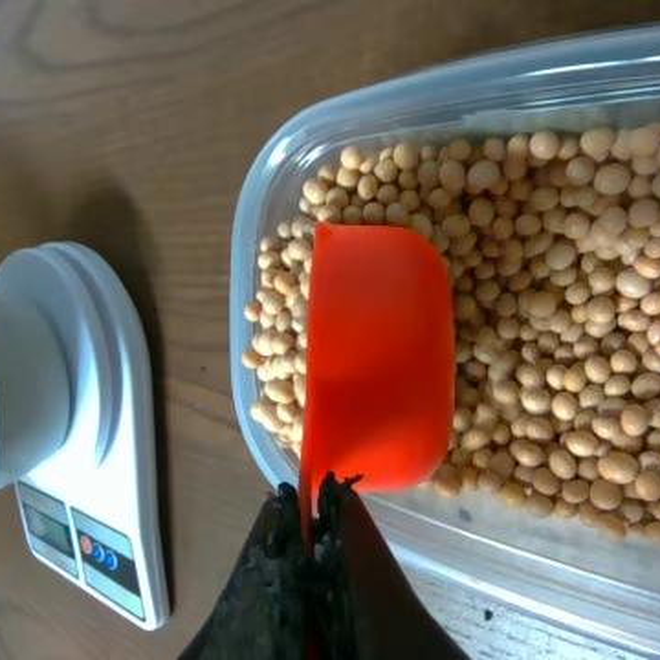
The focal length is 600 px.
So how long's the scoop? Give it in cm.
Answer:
5.7
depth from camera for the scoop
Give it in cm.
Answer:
11.6
